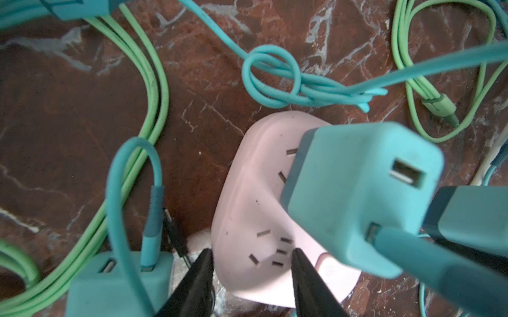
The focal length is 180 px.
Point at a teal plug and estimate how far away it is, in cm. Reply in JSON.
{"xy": [366, 171], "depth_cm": 4.8}
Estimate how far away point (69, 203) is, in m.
0.093
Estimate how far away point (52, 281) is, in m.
0.088
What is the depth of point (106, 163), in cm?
9.6
